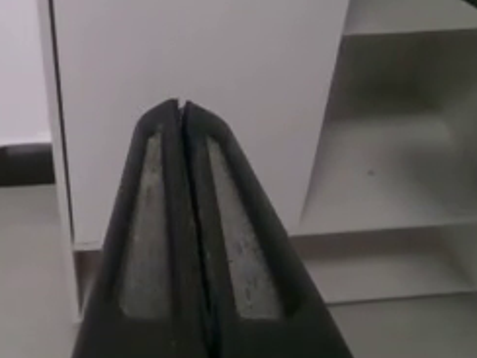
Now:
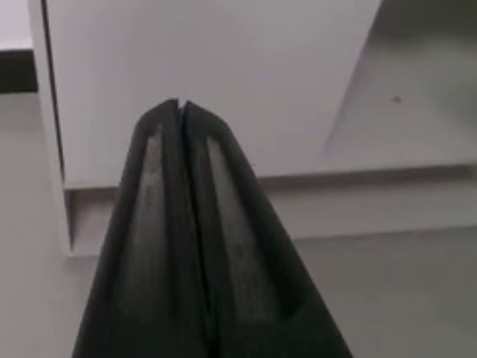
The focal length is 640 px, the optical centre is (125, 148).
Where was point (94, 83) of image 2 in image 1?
[100, 147]
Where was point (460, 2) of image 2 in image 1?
[418, 91]
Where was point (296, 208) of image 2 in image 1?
hidden
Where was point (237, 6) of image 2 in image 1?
[215, 79]
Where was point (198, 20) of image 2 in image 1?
[184, 91]
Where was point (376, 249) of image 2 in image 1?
[364, 313]
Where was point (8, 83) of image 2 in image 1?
[28, 175]
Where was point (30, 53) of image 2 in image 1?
[43, 145]
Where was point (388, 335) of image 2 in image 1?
out of view
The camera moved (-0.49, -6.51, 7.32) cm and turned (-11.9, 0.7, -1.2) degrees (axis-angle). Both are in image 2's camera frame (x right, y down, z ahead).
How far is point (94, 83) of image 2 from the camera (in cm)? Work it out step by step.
Same point in image 1: (100, 147)
Lens distortion: small
Without the rotation = (100, 147) rotated by (11.9, -0.7, 1.2) degrees = (93, 11)
Parallax in y = 11 - 83 = -72 px
Pixels from centre = 11 - 148 = -137 px
Depth = (focal length * move down - pixels from centre * move ahead) / parallax = (640 * (-6.51) - (-137) * 7.32) / (-72) = (-4166.4 - (-1002.84)) / (-72) = -3163.56 / (-72) = 43.9 cm
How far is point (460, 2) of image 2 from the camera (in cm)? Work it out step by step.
Same point in image 1: (418, 91)
Lens distortion: too large to triangulate
Depth ~ 66.1 cm
